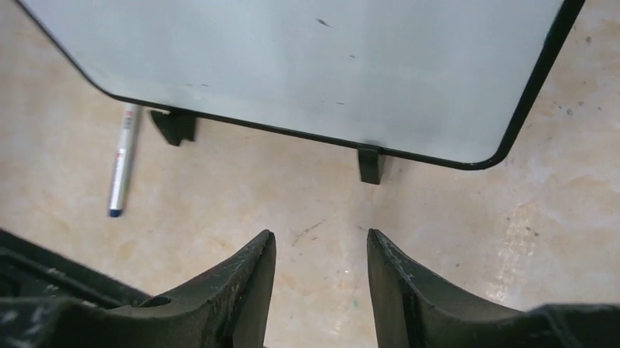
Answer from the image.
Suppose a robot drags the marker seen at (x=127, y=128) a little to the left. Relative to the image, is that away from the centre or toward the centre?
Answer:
away from the centre
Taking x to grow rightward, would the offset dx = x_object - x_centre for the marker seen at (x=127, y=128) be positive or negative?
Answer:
negative
